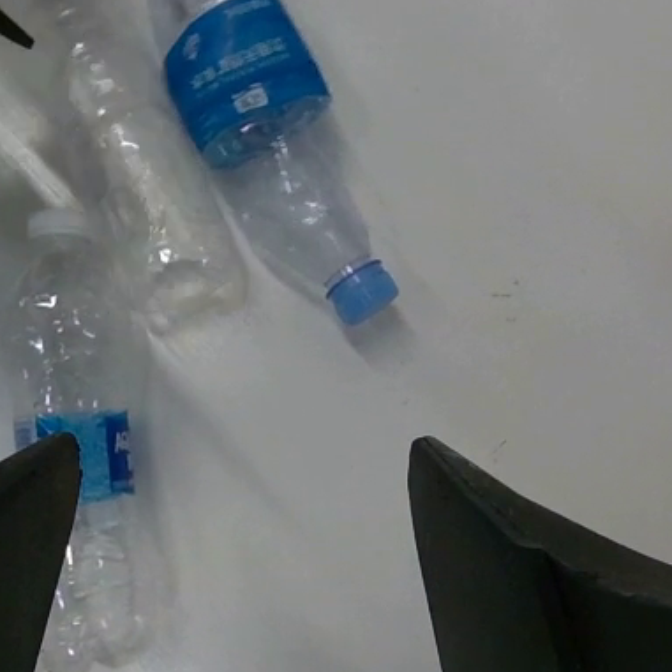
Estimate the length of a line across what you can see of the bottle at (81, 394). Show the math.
True size ≈ 23.2 cm
Opposite edges: (70, 210), (97, 660)
Size in pixels = sqrt((97 - 70)^2 + (660 - 210)^2) = 451 px
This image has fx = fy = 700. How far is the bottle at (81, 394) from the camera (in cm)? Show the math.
Depth = focal length * true size / size in pixels = 700 * 23.2 / 451 = 36.0 cm
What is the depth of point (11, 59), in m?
0.402
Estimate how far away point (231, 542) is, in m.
0.375
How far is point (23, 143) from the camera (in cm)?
39.7
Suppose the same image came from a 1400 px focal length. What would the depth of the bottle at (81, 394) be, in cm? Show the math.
Depth = focal length * true size / size in pixels = 1400 * 23.2 / 451 = 72.0 cm
